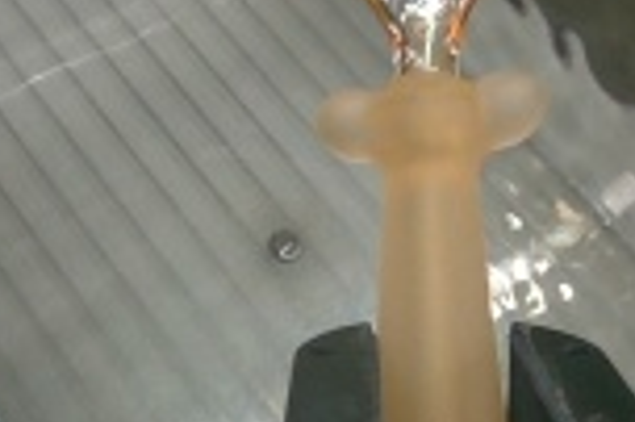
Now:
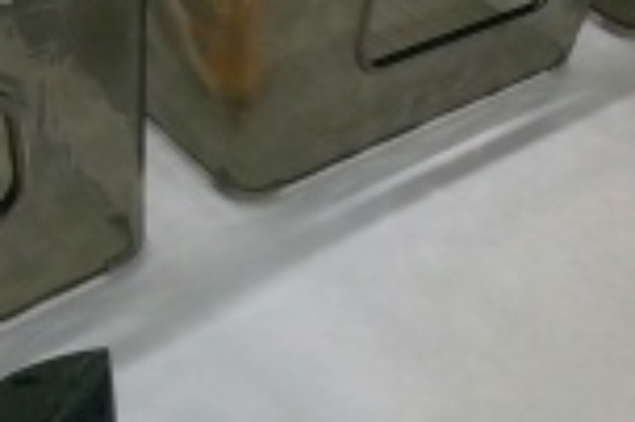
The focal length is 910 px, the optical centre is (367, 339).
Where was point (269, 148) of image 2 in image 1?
out of view
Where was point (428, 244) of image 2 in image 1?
out of view
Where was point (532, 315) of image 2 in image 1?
out of view
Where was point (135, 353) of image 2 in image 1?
out of view
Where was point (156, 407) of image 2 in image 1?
out of view
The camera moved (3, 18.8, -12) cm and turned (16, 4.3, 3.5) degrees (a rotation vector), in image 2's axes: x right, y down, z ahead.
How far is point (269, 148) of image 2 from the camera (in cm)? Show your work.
In image 1: out of view, so can't triangulate
Estimated depth ≈ 23.3 cm
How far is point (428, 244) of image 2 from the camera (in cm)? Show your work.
In image 1: out of view, so can't triangulate
Estimated depth ≈ 24.6 cm
